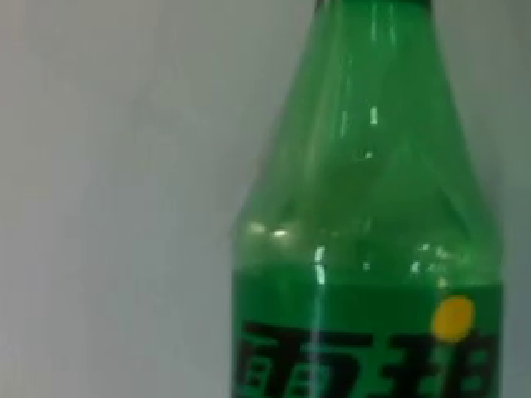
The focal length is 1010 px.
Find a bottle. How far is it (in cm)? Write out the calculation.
Position in the image: (367, 247)
Opposite edges: (234, 270), (499, 274)
Size in the image = √((499 - 234)² + (274 - 270)²) = 265 px
Actual size ≈ 5.9 cm
Depth = focal length · actual size / size in the image = 1010 · 5.9 / 265 = 22.5 cm
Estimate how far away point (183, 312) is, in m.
0.27
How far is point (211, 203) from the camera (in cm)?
26.4
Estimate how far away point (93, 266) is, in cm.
26.7
